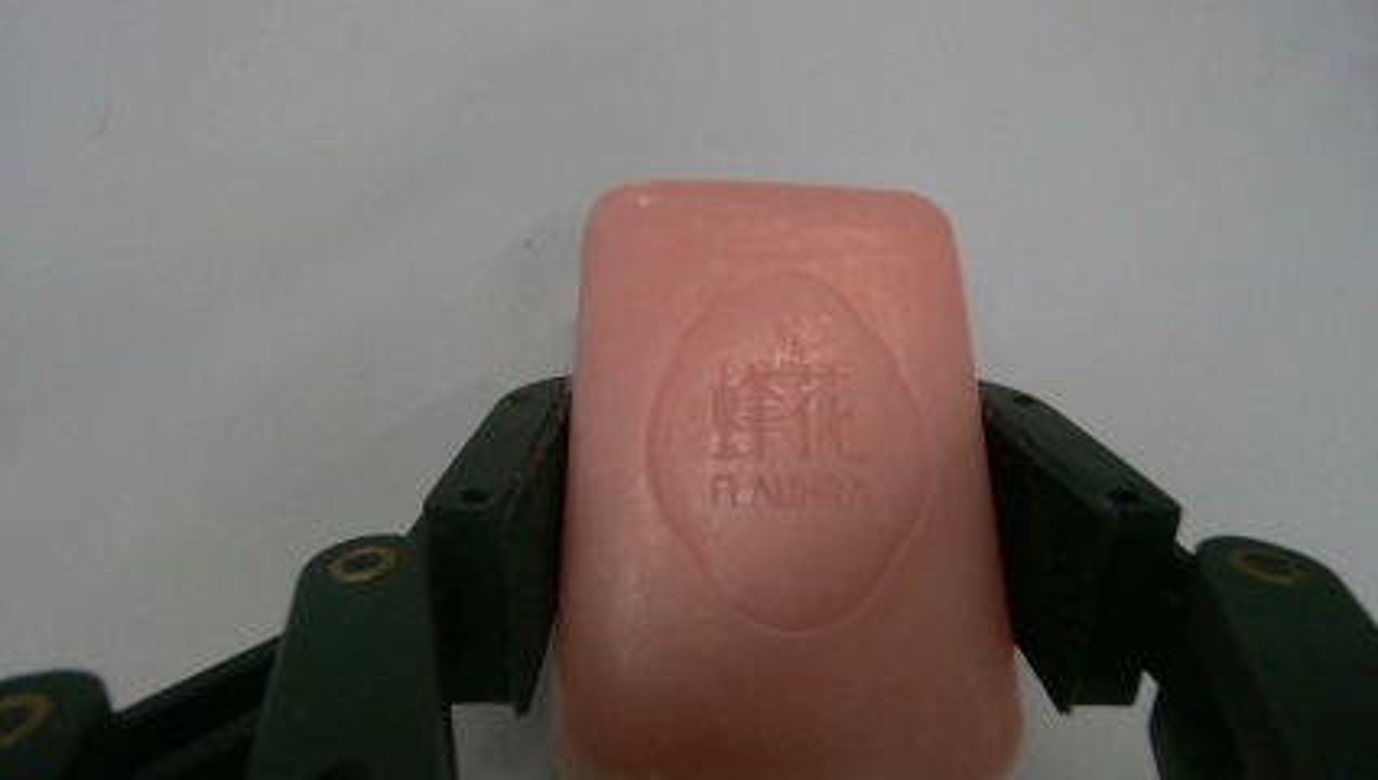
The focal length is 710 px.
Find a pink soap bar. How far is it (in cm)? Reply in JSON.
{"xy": [781, 628], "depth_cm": 6.8}
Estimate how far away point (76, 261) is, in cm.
11.7
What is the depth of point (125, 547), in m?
0.10
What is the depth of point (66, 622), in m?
0.10
